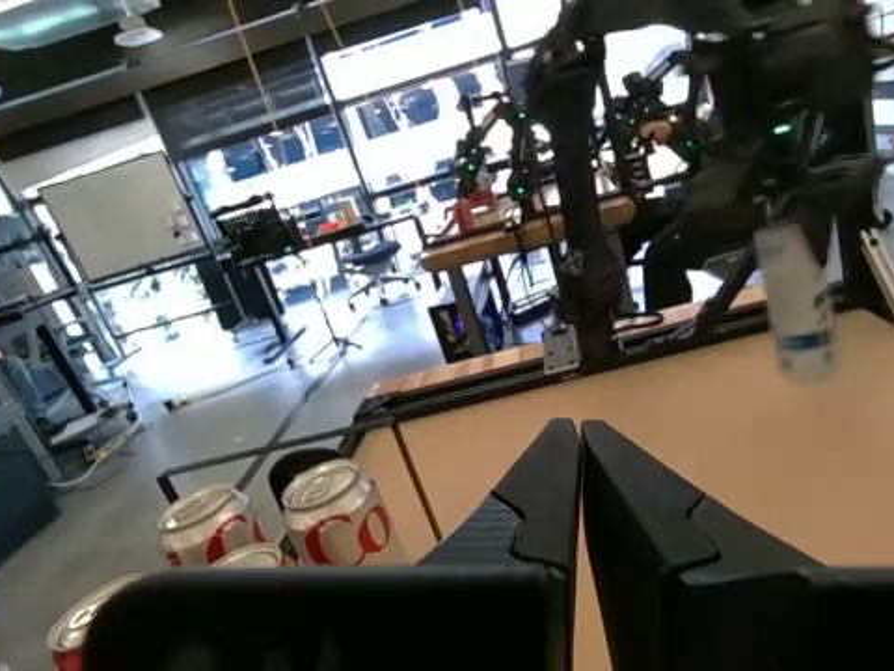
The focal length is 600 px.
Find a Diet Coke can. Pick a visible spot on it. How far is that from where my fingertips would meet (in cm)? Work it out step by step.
Where the fingertips would meet: at (575, 446), depth ≈ 11.0 cm
Diet Coke can: at (334, 515), depth ≈ 40.2 cm
Forward = object depth - fingertip depth = 40.2 - 11.0 = 29.2 cm
Right of the fingertips ≈ -13.4 cm
Down from the fingertips ≈ 9.7 cm
Straight-line distance = √(forward² + right² + down²) = √(29.2² + (-13.4)² + 9.7²) = 33.6 cm
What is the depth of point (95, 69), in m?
4.10
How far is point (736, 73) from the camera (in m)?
0.50
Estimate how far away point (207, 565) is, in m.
0.41
